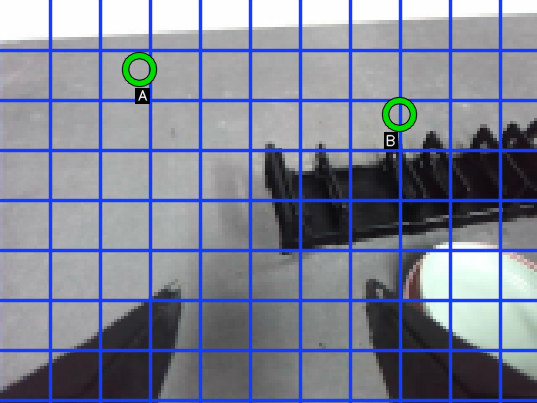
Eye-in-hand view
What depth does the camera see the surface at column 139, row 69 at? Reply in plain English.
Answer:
It's about 67.1 centimetres away.
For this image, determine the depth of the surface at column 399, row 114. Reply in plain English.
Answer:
I'd estimate 63.3 centimetres.
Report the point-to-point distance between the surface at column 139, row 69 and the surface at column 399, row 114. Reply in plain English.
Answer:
It's about 45.3 centimetres.
